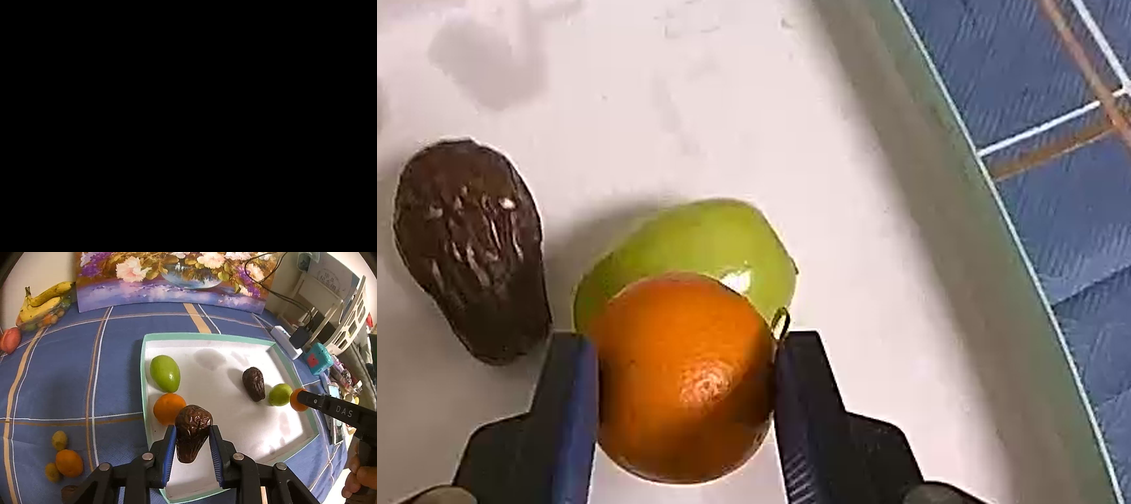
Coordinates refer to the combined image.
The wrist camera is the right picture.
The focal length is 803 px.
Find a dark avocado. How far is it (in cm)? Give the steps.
Position in the image: (473, 248)
Edge pixels: (426, 146), (529, 356)
Size in the image = √((529 − 426)² + (356 − 146)²) = 234 px
Real size ≈ 5.8 cm
Distance = focal length × real size ÷ size in the image = 803 × 5.8 ÷ 234 = 19.9 cm
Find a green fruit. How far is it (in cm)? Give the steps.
Position in the image: (695, 246)
Edge pixels: (593, 266), (793, 265)
Size in the image = √((793 − 593)² + (266 − 265)²) = 200 px
Real size ≈ 4.5 cm
Distance = focal length × real size ÷ size in the image = 803 × 4.5 ÷ 200 = 18.1 cm
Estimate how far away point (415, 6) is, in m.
0.25
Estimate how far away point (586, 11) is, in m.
0.25
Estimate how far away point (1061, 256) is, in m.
0.20
